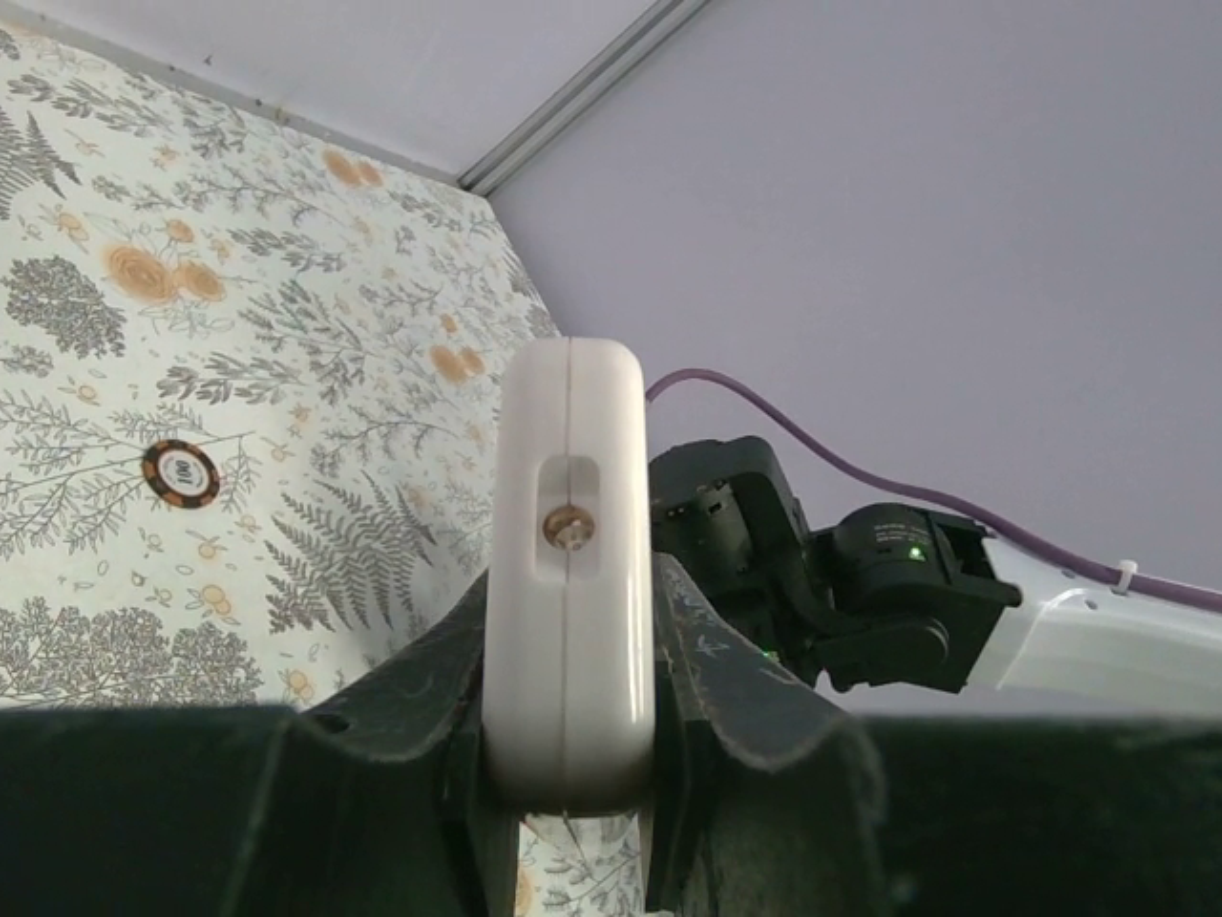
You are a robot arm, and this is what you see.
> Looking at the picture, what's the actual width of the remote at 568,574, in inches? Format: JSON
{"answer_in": 0.7}
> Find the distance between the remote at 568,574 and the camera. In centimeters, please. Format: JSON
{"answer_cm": 8.8}
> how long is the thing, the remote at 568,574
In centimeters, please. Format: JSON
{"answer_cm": 5.2}
